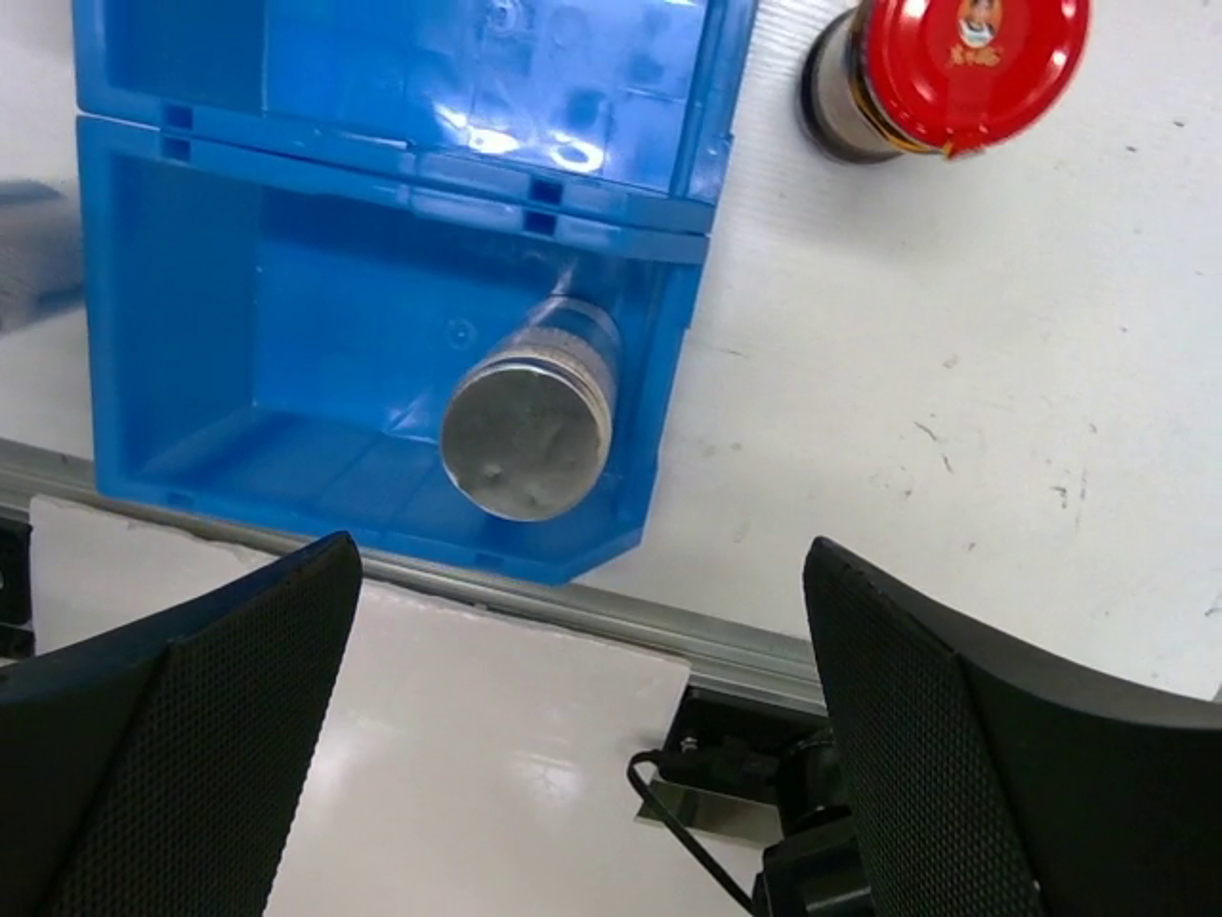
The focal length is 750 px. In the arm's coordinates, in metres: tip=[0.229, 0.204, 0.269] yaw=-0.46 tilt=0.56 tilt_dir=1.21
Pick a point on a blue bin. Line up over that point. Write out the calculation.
Blue bin: pixel (291, 310)
Spot straight below the gripper: (619, 395)
Offset right in the image ≈ -0.182 m
Offset up in the image ≈ 0.015 m
Image right, in the arm's axes = (cos(yaw), sin(yaw)) = (cos(-0.46), sin(-0.46)) = (0.896, -0.444)
Image up, in the arm's axes = (-sin(yaw), cos(yaw)) = (0.444, 0.896)
Move = offset right × image right + offset up × image up = -0.182 × (0.896, -0.444) + 0.015 × (0.444, 0.896) = (-0.156, 0.094) m
New position = tip + move = (0.229, 0.204) + (-0.156, 0.094) = (0.073, 0.298) m
Length of the move = √((-0.156)² + 0.094²) = 0.182 m
Lined up to begin with (within 0.02 m)? 0.182 ≥ 0.02, so no
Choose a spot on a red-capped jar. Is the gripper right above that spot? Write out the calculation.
Red-capped jar: pixel (944, 77)
Spot straight below the gripper: (619, 395)
Offset right in the image ≈ 0.101 m
Offset up in the image ≈ 0.105 m
Image right, in the arm's axes = (cos(yaw), sin(yaw)) = (cos(-0.46), sin(-0.46)) = (0.896, -0.444)
Image up, in the arm's axes = (-sin(yaw), cos(yaw)) = (0.444, 0.896)
Move = offset right × image right + offset up × image up = 0.101 × (0.896, -0.444) + 0.105 × (0.444, 0.896) = (0.137, 0.049) m
New position = tip + move = (0.229, 0.204) + (0.137, 0.049) = (0.366, 0.253) m
Length of the move = √(0.137² + 0.049²) = 0.145 m
Lined up (within 0.02 m)? 0.145 ≥ 0.02, so no
